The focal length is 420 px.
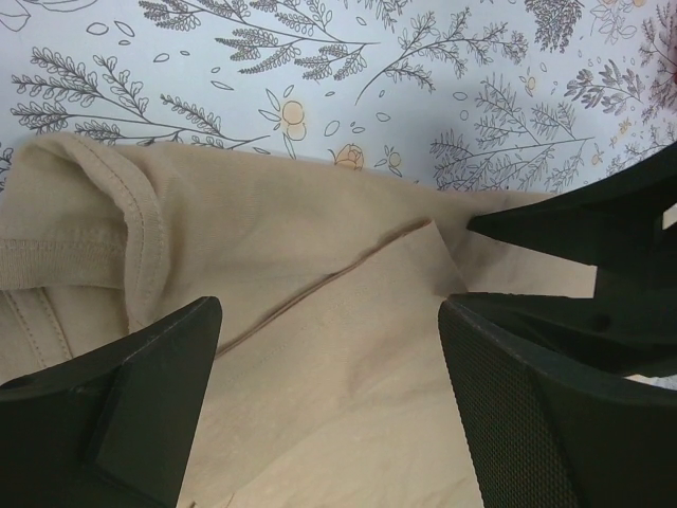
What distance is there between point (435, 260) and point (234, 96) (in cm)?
13.8

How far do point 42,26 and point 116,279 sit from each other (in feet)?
0.29

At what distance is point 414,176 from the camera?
0.23m

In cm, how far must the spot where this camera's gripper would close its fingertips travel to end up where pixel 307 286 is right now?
5.9

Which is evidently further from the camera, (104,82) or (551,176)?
(551,176)

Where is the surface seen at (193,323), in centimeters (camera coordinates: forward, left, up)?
(12.3, 4.1, -1.9)

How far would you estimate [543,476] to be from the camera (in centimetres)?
7.6

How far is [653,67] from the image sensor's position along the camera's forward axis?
331 mm

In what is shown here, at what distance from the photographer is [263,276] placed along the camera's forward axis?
19.3 cm

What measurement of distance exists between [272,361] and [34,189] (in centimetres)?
12.2

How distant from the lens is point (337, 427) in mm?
250

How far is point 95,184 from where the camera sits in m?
0.14

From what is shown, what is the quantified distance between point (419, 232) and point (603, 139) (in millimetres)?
208

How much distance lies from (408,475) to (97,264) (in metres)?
0.26

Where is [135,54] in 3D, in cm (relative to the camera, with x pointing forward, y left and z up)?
(14.9, 7.0, 7.4)

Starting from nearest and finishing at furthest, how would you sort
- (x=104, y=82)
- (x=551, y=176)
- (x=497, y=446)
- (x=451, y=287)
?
(x=497, y=446) < (x=104, y=82) < (x=451, y=287) < (x=551, y=176)

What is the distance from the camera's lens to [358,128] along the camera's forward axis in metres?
0.20

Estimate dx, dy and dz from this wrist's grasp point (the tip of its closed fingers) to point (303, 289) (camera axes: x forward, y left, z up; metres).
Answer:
(0.058, 0.012, 0.002)

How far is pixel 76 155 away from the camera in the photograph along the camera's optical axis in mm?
139

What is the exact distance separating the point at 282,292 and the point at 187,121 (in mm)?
87

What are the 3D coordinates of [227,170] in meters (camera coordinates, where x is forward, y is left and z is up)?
(0.171, 0.042, 0.036)

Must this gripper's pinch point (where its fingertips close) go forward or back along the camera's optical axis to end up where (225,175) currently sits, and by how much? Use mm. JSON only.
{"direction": "forward", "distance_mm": 21}

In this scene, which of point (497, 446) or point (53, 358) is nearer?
point (497, 446)

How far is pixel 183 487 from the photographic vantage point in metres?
0.18

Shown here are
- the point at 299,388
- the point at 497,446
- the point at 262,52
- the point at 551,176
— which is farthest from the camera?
the point at 551,176

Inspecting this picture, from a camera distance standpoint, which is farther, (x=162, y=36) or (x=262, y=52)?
(x=262, y=52)

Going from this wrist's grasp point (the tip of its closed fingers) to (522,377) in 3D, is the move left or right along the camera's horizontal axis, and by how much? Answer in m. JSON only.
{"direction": "right", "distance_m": 0.041}
